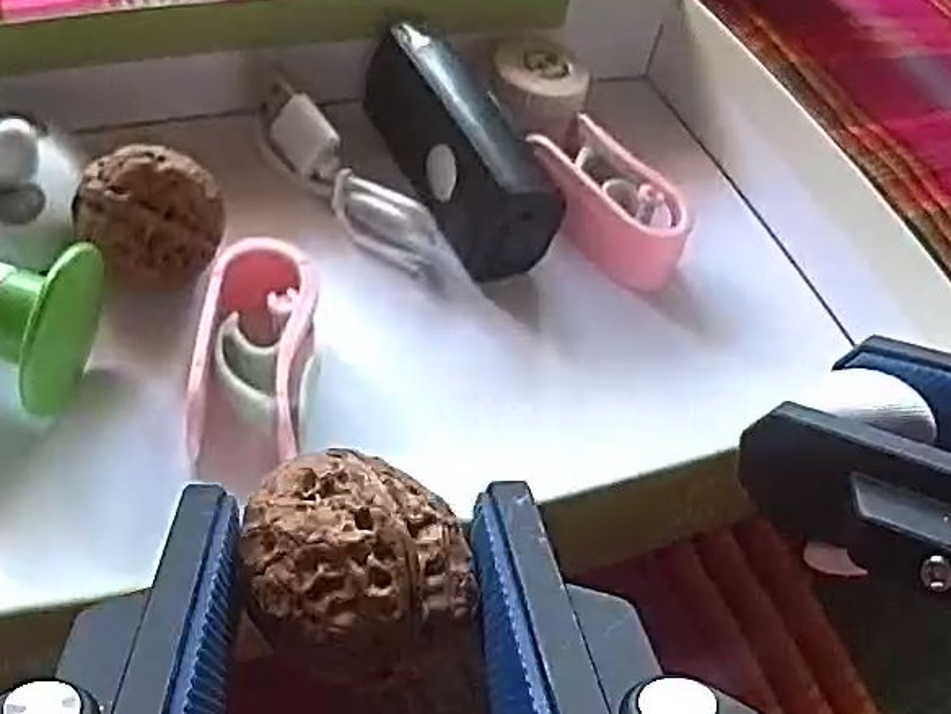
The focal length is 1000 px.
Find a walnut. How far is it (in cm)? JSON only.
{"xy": [355, 564], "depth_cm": 10.5}
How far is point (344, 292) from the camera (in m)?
0.219
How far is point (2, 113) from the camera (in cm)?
21.6
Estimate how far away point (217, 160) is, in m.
0.243
